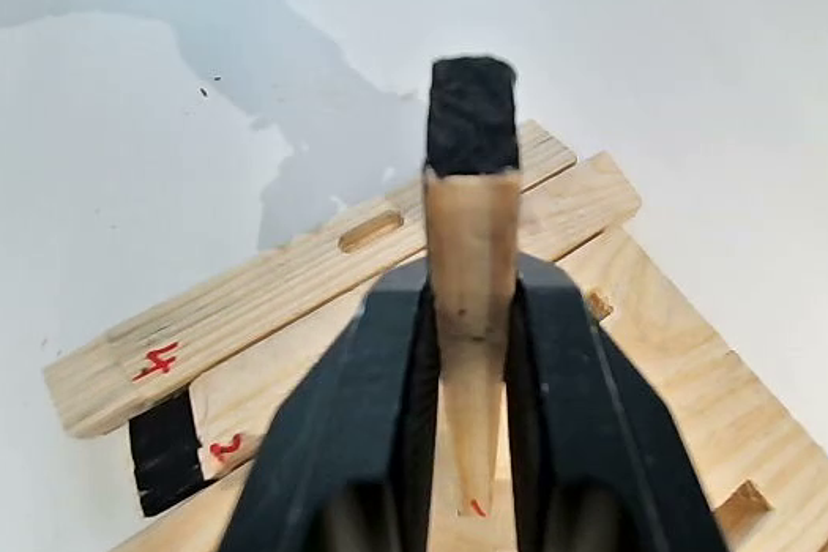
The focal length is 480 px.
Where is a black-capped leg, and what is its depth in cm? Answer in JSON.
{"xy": [473, 199], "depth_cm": 6.7}
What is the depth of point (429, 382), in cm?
7.9
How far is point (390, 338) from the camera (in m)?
0.073
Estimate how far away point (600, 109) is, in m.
0.288
